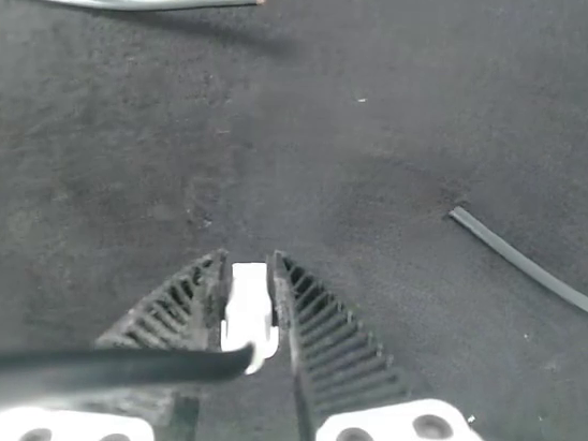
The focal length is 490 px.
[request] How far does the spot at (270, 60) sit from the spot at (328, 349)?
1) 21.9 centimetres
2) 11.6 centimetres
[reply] 2
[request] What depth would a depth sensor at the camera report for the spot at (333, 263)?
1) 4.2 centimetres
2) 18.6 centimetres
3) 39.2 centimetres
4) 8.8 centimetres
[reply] 2
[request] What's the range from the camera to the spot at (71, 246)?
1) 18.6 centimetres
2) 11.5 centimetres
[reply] 1
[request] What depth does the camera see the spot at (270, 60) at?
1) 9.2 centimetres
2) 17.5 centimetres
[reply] 2
